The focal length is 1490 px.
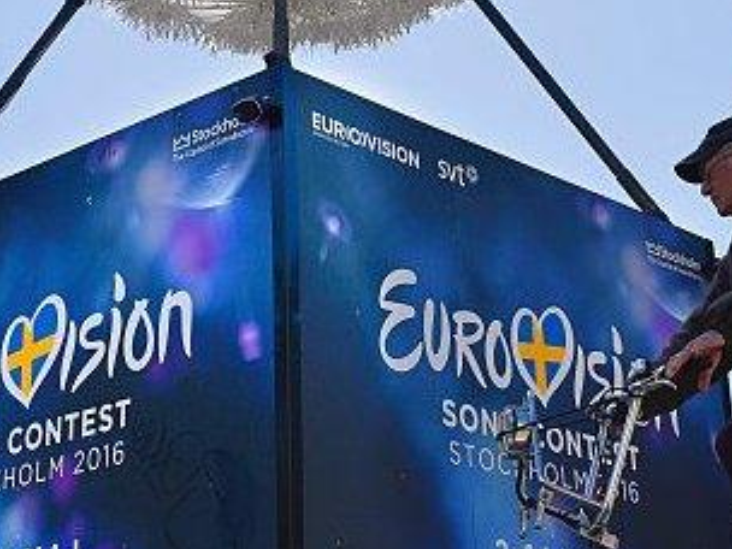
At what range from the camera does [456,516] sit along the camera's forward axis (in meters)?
6.95

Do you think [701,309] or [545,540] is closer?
[701,309]

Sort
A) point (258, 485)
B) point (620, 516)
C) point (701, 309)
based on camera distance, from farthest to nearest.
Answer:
1. point (620, 516)
2. point (258, 485)
3. point (701, 309)

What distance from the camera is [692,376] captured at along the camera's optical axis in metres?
4.49

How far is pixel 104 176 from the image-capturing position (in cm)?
770

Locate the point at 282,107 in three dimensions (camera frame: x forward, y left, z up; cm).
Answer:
(688, 39, 77)

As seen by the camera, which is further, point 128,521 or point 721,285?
point 128,521

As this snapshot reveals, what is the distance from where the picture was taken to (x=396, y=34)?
32.3 feet

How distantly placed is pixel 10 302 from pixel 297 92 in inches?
86.8

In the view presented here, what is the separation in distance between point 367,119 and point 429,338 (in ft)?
3.61

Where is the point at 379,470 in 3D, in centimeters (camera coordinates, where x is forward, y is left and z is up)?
(671, -5, -87)

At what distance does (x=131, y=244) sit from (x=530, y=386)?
2140 millimetres

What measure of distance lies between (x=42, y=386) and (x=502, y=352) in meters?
2.37

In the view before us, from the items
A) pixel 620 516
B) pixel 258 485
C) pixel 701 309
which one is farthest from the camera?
pixel 620 516

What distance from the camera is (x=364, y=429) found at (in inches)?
264

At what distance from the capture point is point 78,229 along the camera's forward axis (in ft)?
25.5

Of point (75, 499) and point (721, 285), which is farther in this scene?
point (75, 499)

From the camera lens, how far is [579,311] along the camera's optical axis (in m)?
8.11

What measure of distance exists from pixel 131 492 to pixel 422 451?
4.52 ft

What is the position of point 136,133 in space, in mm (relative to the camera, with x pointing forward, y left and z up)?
(7610, 1184, 725)

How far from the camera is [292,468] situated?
6.34 m

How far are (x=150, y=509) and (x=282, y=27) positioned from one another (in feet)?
8.97

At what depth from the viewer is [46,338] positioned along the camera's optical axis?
305 inches
